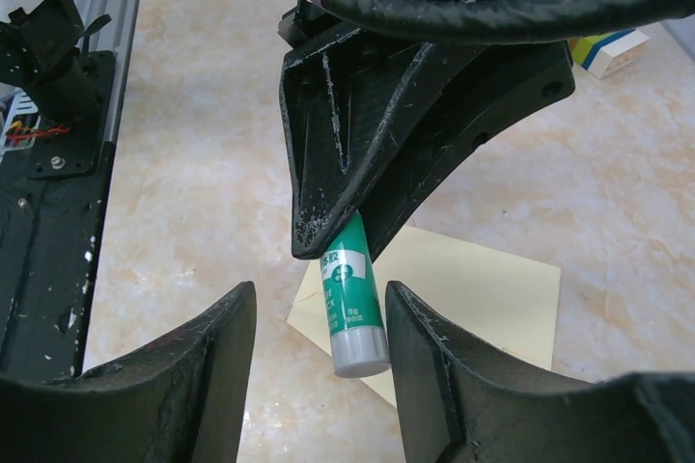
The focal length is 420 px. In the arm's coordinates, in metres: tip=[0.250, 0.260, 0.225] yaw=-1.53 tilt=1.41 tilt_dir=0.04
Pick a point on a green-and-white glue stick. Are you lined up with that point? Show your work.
Green-and-white glue stick: at (350, 288)
Going straight down, the gripper lands at: (323, 396)
Error right in the image ≈ 0.010 m
Error up in the image ≈ -0.001 m
Image right, in the arm's axes = (cos(yaw), sin(yaw)) = (cos(-1.53), sin(-1.53)) = (0.041, -0.999)
Image up, in the arm's axes = (-sin(yaw), cos(yaw)) = (0.999, 0.041)
Move = error right * image right + error up * image up = 0.010 * (0.041, -0.999) + (-0.001) * (0.999, 0.041) = (-0.001, -0.010) m
New position = tip + move = (0.250, 0.260) + (-0.001, -0.010) = (0.249, 0.250) m
Length of the move = sqrt((-0.001)^2 + (-0.010)^2) = 0.010 m
Lined up (within 0.02 m)? 0.010 < 0.02, so yes
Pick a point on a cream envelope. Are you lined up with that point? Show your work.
Cream envelope: at (492, 289)
Going straight down, the gripper lands at: (323, 396)
Error right in the image ≈ 0.150 m
Error up in the image ≈ 0.090 m
Image right, in the arm's axes = (cos(yaw), sin(yaw)) = (cos(-1.53), sin(-1.53)) = (0.041, -0.999)
Image up, in the arm's axes = (-sin(yaw), cos(yaw)) = (0.999, 0.041)
Move = error right * image right + error up * image up = 0.150 * (0.041, -0.999) + 0.090 * (0.999, 0.041) = (0.096, -0.146) m
New position = tip + move = (0.250, 0.260) + (0.096, -0.146) = (0.346, 0.114) m
Length of the move = sqrt(0.096^2 + (-0.146)^2) = 0.175 m
Lined up (within 0.02 m)? 0.175 >= 0.02, so no
